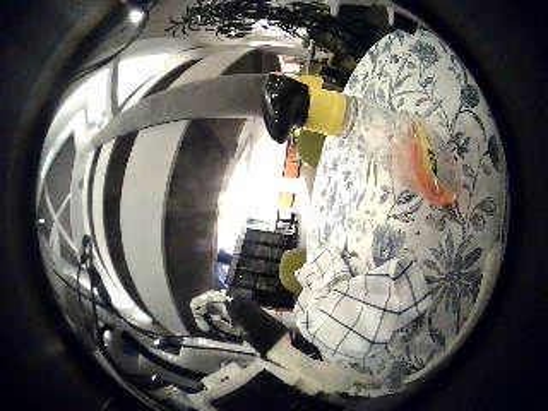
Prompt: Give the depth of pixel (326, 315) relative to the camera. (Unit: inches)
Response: Along the camera's viewing axis, pixel (326, 315) is 7.8 inches out.

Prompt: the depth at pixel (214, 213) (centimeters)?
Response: From where the picture was taken, pixel (214, 213) is about 283.1 centimeters away.

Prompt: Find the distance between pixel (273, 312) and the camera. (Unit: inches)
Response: From the lens, pixel (273, 312) is about 22.8 inches away.

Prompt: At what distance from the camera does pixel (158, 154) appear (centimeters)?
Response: From the lens, pixel (158, 154) is about 139.5 centimeters away.

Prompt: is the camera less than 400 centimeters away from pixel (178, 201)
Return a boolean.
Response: True

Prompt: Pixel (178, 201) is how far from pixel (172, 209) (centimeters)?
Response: Going straight from pixel (172, 209) to pixel (178, 201) covers 17.7 centimeters.

